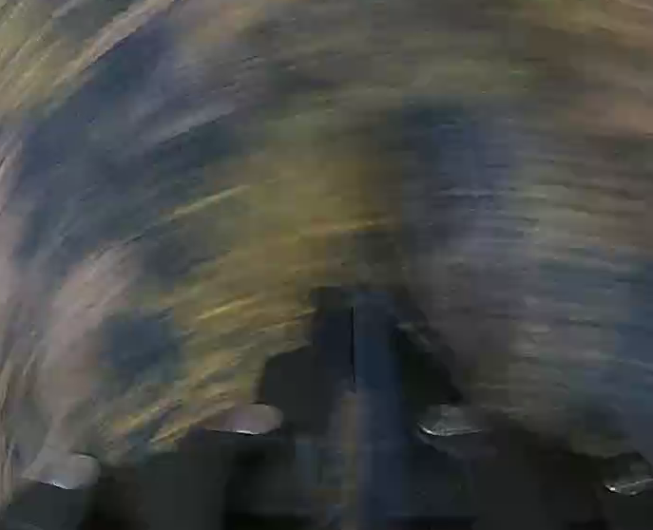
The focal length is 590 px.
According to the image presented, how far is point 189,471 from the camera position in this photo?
0.250 ft

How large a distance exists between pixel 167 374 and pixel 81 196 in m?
0.051

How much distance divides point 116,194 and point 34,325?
0.043 m

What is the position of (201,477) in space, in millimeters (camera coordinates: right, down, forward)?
(-17, 29, 75)

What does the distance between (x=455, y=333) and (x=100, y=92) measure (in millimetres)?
107

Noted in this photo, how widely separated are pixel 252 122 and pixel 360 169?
27mm

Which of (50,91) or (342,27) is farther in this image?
(50,91)

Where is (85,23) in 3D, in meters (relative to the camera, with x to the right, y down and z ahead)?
(-0.073, -0.068, 0.152)

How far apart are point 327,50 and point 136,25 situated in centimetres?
5.7

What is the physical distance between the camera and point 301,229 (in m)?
0.123

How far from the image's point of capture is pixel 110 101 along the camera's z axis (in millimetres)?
140

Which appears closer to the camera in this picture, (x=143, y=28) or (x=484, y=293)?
(x=484, y=293)

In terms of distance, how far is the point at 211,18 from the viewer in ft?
0.445

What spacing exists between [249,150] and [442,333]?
57 mm

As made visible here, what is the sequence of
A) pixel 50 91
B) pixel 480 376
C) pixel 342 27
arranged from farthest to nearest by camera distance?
1. pixel 50 91
2. pixel 342 27
3. pixel 480 376

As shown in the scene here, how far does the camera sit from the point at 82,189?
0.139m

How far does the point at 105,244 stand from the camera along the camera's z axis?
0.445 ft

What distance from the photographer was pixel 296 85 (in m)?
0.128

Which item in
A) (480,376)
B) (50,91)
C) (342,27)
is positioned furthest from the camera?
(50,91)

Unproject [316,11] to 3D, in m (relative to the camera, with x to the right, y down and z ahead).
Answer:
(-0.003, -0.060, 0.130)

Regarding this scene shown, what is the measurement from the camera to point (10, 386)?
14.0 cm

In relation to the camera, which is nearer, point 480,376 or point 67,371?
point 480,376

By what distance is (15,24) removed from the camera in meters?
0.165
